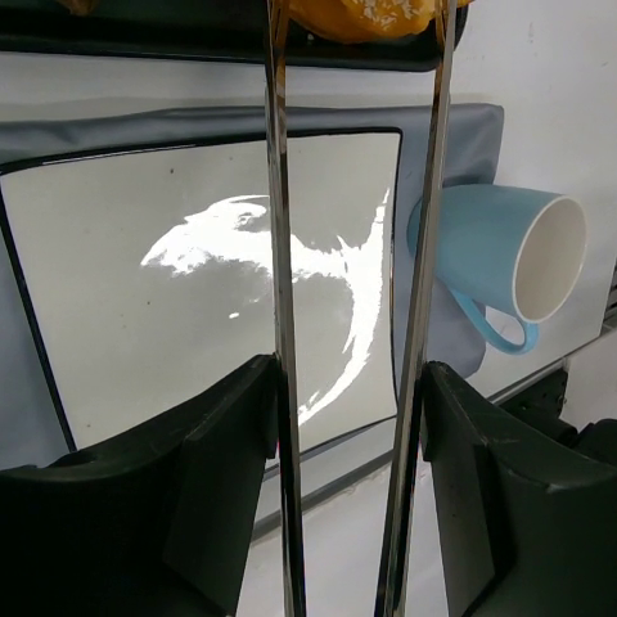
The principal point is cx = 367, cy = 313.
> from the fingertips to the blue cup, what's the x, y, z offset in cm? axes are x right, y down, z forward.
[9.0, -5.7, 14.5]
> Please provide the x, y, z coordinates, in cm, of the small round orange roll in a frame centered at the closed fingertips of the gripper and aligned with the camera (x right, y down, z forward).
[-0.9, -16.0, 9.5]
